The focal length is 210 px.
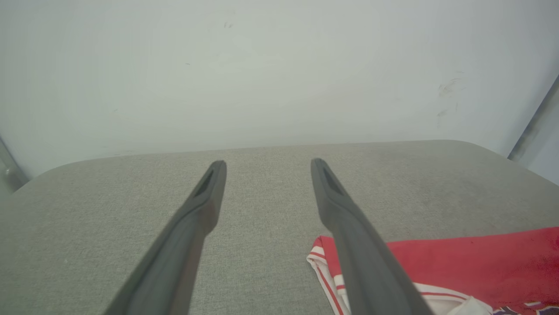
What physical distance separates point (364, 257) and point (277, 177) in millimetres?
331

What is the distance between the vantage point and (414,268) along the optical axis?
240 millimetres

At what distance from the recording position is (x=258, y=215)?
30.7cm

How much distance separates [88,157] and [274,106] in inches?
23.14

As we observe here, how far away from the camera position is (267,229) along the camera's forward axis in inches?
11.26

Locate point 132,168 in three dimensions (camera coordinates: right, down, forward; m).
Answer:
(-0.288, 0.039, 0.415)

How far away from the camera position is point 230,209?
0.316 m

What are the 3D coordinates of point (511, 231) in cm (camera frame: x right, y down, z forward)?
(34.7, 12.4, 29.8)

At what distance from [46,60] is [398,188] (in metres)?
0.842

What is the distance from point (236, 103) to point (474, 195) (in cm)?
58.0

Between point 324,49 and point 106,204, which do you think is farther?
point 324,49

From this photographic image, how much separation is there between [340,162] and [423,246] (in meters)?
0.211

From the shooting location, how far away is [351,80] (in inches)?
25.75

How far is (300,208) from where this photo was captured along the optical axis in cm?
32.2

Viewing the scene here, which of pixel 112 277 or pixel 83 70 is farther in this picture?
pixel 83 70

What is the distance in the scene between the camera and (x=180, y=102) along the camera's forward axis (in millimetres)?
602

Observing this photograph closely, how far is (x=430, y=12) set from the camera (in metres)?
0.594

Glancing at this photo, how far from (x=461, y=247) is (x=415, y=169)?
19.4 cm

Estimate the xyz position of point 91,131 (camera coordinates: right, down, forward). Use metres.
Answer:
(-0.539, -0.050, 0.599)

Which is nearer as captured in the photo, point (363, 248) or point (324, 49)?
point (363, 248)

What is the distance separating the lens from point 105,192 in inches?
13.60

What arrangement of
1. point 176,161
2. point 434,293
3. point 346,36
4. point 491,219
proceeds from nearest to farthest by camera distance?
point 434,293, point 491,219, point 176,161, point 346,36

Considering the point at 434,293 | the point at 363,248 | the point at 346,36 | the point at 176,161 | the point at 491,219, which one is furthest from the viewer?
the point at 346,36
